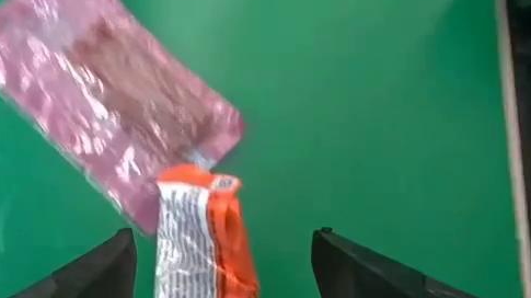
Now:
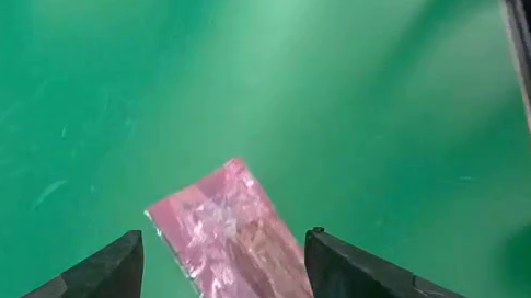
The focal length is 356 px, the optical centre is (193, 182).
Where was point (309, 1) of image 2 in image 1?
out of view
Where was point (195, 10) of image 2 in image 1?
out of view
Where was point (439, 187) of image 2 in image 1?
out of view
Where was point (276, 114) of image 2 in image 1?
out of view
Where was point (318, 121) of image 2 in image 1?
out of view
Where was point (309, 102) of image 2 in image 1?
out of view
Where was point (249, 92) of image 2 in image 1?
out of view
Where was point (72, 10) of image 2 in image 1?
out of view
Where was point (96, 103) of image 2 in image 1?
out of view
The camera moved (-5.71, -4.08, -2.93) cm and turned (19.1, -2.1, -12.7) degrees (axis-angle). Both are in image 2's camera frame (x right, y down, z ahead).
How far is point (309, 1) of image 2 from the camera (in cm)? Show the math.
In image 1: out of view, so can't triangulate
Depth by eye ~ 31.2 cm
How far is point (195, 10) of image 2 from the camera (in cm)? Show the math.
In image 1: out of view, so can't triangulate
Depth by eye ~ 27.6 cm
